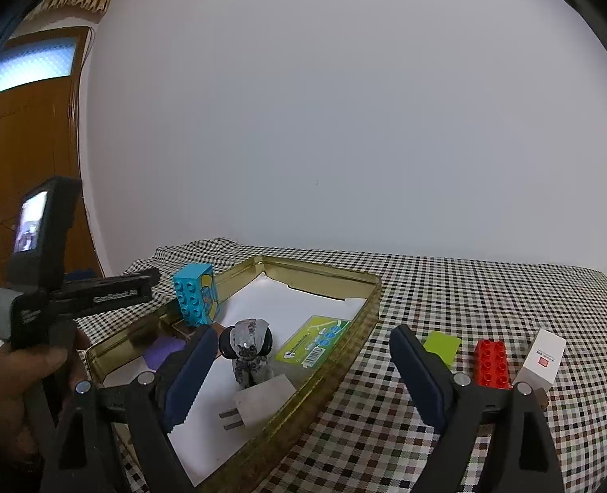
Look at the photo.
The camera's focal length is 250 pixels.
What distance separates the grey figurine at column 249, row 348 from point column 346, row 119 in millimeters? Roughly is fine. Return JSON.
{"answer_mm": 369}
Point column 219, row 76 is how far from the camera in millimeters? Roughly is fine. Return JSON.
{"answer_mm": 388}
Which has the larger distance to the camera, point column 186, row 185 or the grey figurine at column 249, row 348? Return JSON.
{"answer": "point column 186, row 185"}
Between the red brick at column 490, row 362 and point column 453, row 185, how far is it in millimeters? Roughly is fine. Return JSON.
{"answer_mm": 317}
